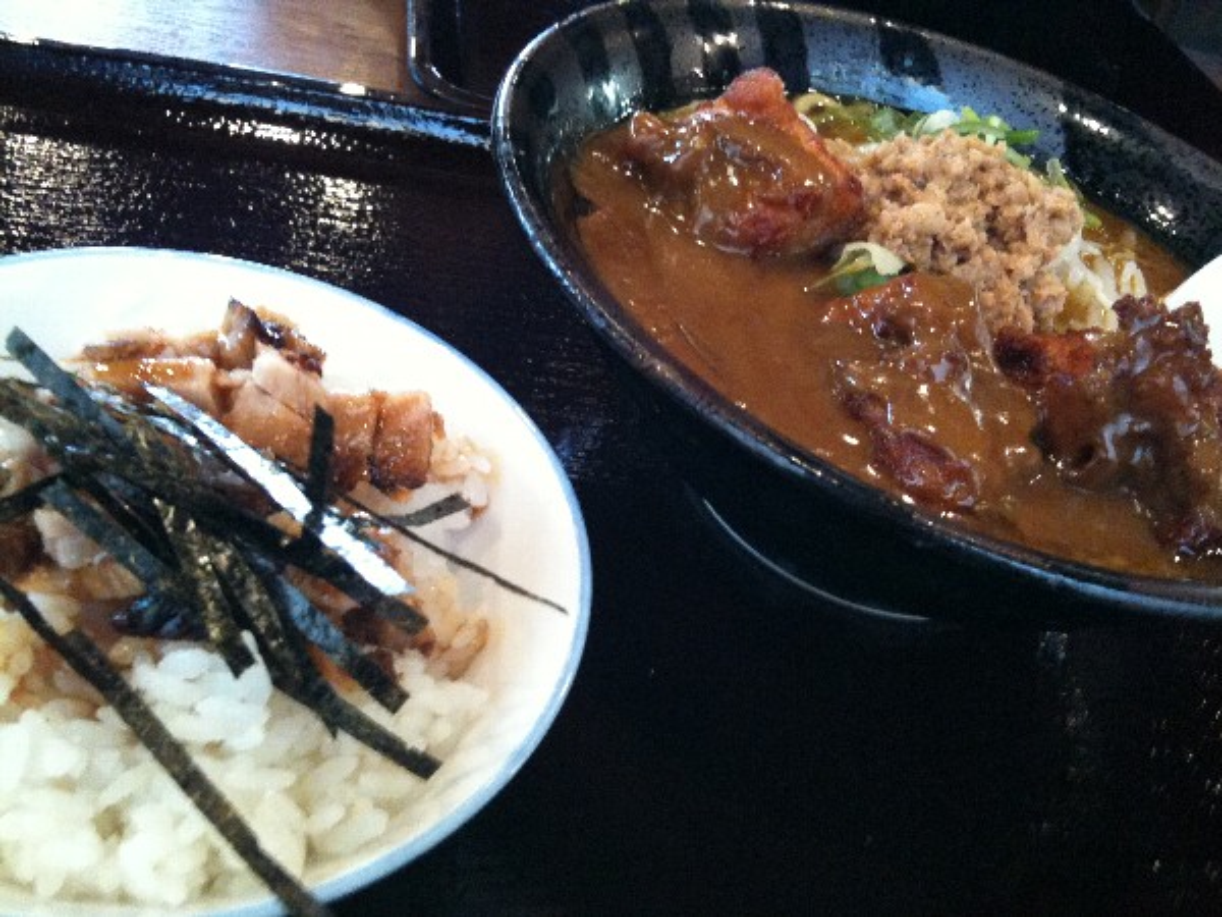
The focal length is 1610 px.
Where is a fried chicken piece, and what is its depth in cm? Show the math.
Location: (748, 172)
Edge pixels: (630, 123), (862, 219)
Size in the image = √((862 - 630)² + (219 - 123)²) = 251 px
True size ≈ 5.8 cm
Distance = focal length × true size / size in the image = 1610 × 5.8 / 251 = 37.2 cm
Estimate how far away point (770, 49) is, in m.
0.437
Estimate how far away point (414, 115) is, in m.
0.430
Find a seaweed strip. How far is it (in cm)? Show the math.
Location: (290, 496)
Edge pixels: (149, 386), (424, 622)
Size in the image = √((424 - 149)² + (622 - 386)²) = 362 px
True size ≈ 6.7 cm
Distance = focal length × true size / size in the image = 1610 × 6.7 / 362 = 29.8 cm
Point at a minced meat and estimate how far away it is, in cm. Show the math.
Location: (972, 221)
Edge pixels: (868, 151), (1066, 292)
Size in the image = √((1066 - 868)² + (292 - 151)²) = 243 px
True size ≈ 5.8 cm
Distance = focal length × true size / size in the image = 1610 × 5.8 / 243 = 38.4 cm
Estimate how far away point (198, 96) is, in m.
0.422
